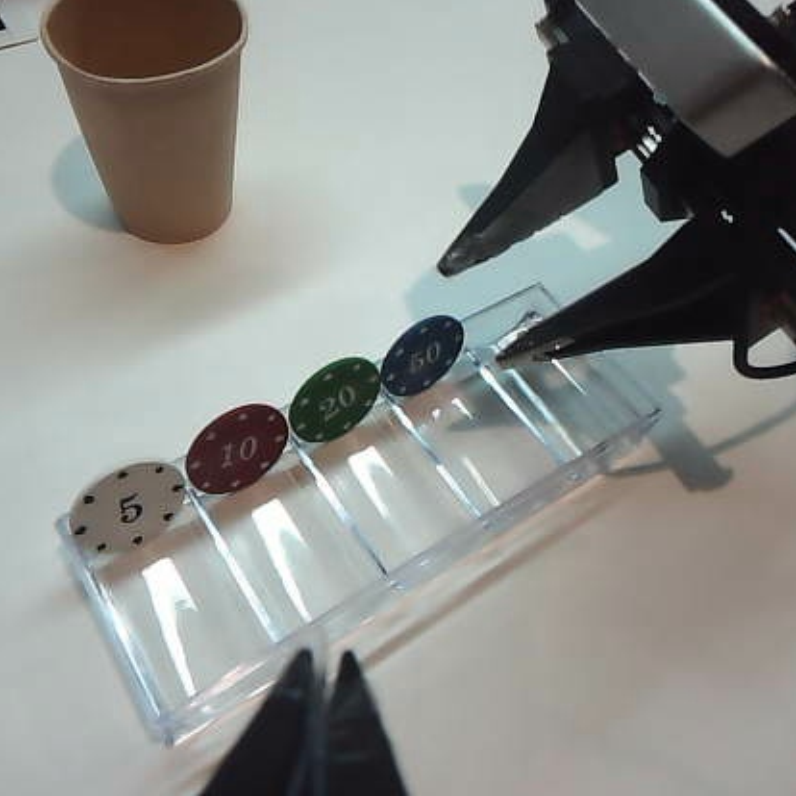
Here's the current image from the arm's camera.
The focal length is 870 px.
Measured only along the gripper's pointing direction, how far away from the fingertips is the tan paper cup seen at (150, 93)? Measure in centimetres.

approximately 24.9 cm

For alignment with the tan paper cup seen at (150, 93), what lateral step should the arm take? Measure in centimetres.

left 8.4 cm

